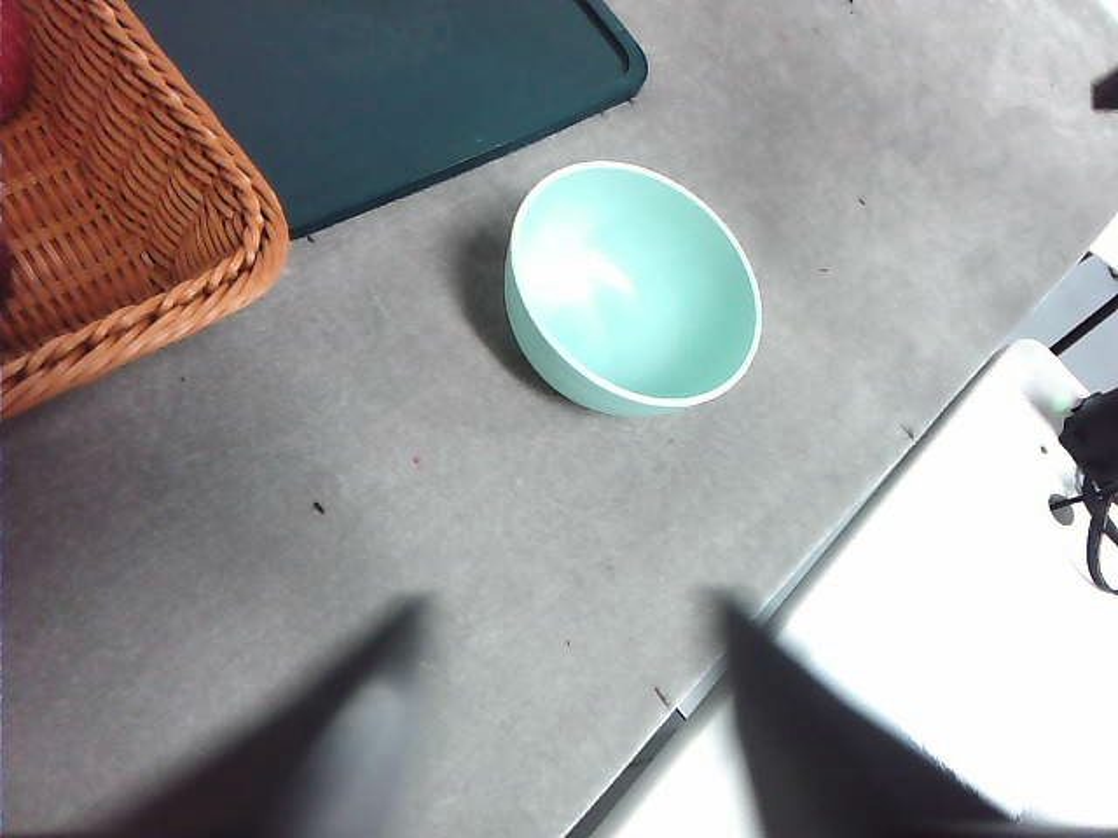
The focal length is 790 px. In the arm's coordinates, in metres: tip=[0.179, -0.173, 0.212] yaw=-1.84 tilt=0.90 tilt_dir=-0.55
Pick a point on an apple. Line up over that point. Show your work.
Apple: at (18, 53)
Spot straight below the gripper: (394, 748)
Offset right in the image ≈ -0.161 m
Offset up in the image ≈ 0.208 m
Image right, in the arm's axes = (cos(yaw), sin(yaw)) = (cos(-1.84), sin(-1.84)) = (-0.266, -0.964)
Image up, in the arm's axes = (-sin(yaw), cos(yaw)) = (0.964, -0.266)
Move = offset right × image right + offset up × image up = -0.161 × (-0.266, -0.964) + 0.208 × (0.964, -0.266) = (0.243, 0.100) m
Target = tip + move = (0.179, -0.173) + (0.243, 0.100) = (0.422, -0.073) m
Length of the move = √(0.243² + 0.100²) = 0.263 m
Lined up to begin with (within 0.02 m)? 0.263 ≥ 0.02, so no
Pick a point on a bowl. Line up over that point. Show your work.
Bowl: at (631, 287)
Spot straight below the gripper: (394, 748)
Offset right in the image ≈ 0.095 m
Offset up in the image ≈ 0.219 m
Image right, in the arm's axes = (cos(yaw), sin(yaw)) = (cos(-1.84), sin(-1.84)) = (-0.266, -0.964)
Image up, in the arm's axes = (-sin(yaw), cos(yaw)) = (0.964, -0.266)
Move = offset right × image right + offset up × image up = 0.095 × (-0.266, -0.964) + 0.219 × (0.964, -0.266) = (0.186, -0.150) m
Target = tip + move = (0.179, -0.173) + (0.186, -0.150) = (0.365, -0.323) m
Length of the move = √(0.186² + (-0.150)²) = 0.239 m
Lined up to begin with (within 0.02 m)? 0.239 ≥ 0.02, so no
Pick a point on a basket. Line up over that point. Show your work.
Basket: at (149, 231)
Spot straight below the gripper: (394, 748)
Offset right in the image ≈ -0.116 m
Offset up in the image ≈ 0.176 m
Image right, in the arm's axes = (cos(yaw), sin(yaw)) = (cos(-1.84), sin(-1.84)) = (-0.266, -0.964)
Image up, in the arm's axes = (-sin(yaw), cos(yaw)) = (0.964, -0.266)
Move = offset right × image right + offset up × image up = -0.116 × (-0.266, -0.964) + 0.176 × (0.964, -0.266) = (0.201, 0.065) m
Target = tip + move = (0.179, -0.173) + (0.201, 0.065) = (0.380, -0.108) m
Length of the move = √(0.201² + 0.065²) = 0.211 m
Lined up to begin with (within 0.02 m)? 0.211 ≥ 0.02, so no
